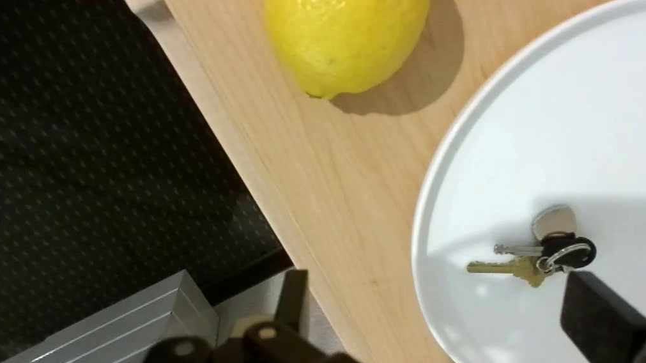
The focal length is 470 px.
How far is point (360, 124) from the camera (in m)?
0.253
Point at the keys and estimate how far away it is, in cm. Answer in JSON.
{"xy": [533, 250], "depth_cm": 28.5}
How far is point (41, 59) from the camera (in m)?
0.863
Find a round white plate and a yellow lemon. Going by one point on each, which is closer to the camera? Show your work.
Round white plate: pixel (607, 153), depth: about 28.0 cm
Yellow lemon: pixel (349, 41), depth: about 18.7 cm
Depths: 18.7 < 28.0
Closer: yellow lemon
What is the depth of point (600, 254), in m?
0.308
